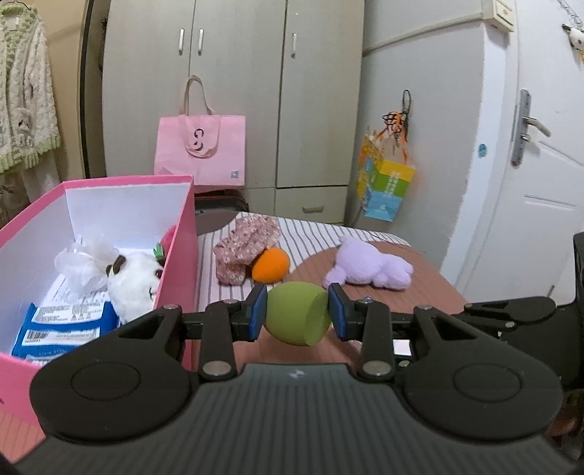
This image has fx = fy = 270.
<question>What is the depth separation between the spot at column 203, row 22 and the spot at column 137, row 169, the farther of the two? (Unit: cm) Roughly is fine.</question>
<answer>16</answer>
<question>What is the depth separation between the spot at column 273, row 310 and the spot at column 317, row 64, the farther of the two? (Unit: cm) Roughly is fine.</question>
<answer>79</answer>
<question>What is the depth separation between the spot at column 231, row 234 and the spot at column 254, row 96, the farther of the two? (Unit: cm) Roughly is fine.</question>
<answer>61</answer>
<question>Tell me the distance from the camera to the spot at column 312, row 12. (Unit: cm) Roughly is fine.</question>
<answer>83</answer>
